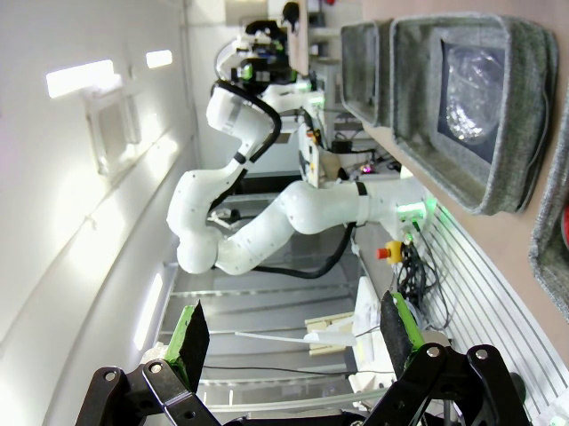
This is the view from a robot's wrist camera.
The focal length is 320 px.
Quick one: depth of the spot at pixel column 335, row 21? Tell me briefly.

Somewhere near 418 centimeters.

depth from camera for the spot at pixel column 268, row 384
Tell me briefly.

About 298 centimeters.

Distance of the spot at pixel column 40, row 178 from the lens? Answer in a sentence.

The spot at pixel column 40, row 178 sits about 155 centimeters away.

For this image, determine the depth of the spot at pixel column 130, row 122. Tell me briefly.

Close to 283 centimeters.

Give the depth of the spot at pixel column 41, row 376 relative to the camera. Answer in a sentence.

That's 130 centimeters.

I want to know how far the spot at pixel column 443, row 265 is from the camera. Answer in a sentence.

The camera is 77 centimeters from the spot at pixel column 443, row 265.

